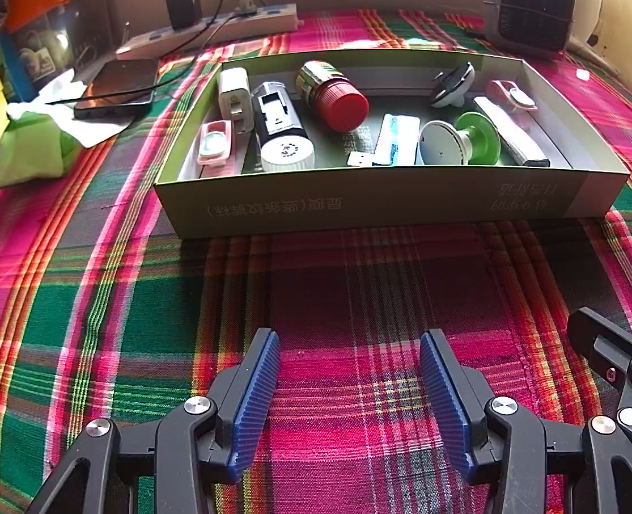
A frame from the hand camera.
Q1. Judging from the image, how far is the surface at (543, 295) from the surface at (192, 441)? Tell me briefly.
A1. About 0.145 meters apart.

Q2. Tell me the distance from the viewpoint to the surface at (355, 125). Answer in a sentence.
A2. I'd estimate 0.202 meters.

Q3. Could you tell me how far apart the surface at (418, 214) and the surface at (550, 509) really are? Tell me briefly.
A3. Approximately 0.137 meters.

Q4. Not the pixel distance, the real one: how far is the surface at (355, 125) from the surface at (427, 146)? Tell me briefly.
A4. 0.052 meters

